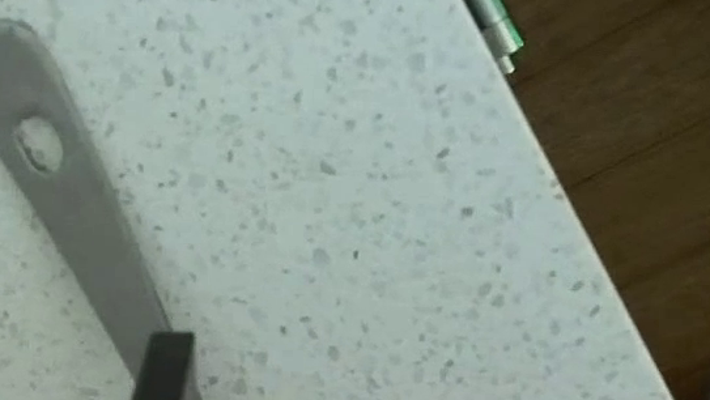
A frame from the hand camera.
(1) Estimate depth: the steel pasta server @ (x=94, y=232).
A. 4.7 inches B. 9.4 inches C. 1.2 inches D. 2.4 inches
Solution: B
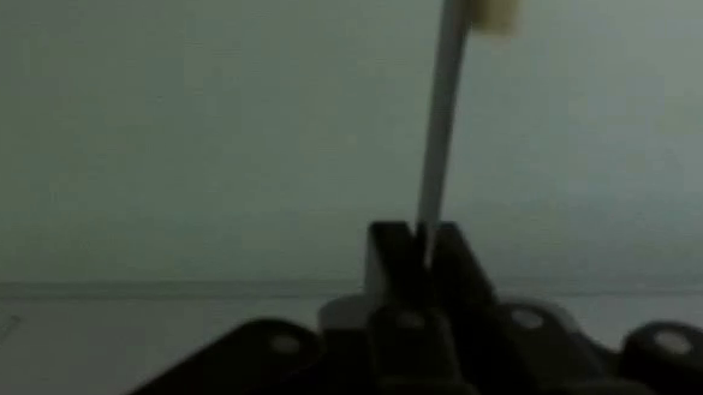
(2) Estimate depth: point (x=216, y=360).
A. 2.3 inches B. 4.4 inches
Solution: B
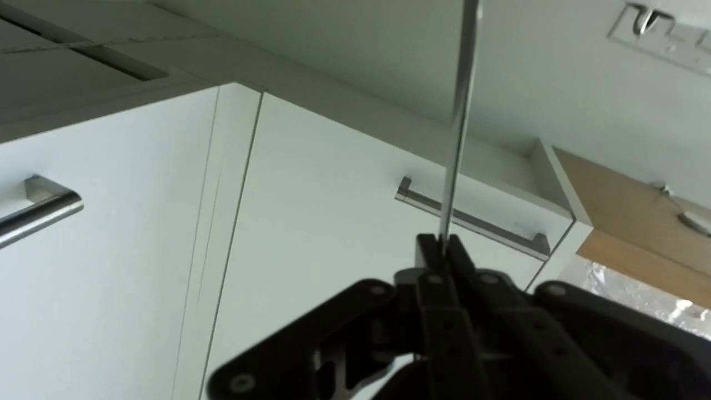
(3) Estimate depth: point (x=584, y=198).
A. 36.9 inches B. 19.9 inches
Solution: B
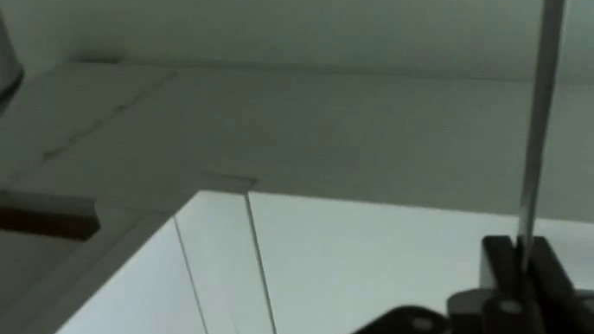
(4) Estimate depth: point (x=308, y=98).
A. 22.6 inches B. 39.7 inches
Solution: A
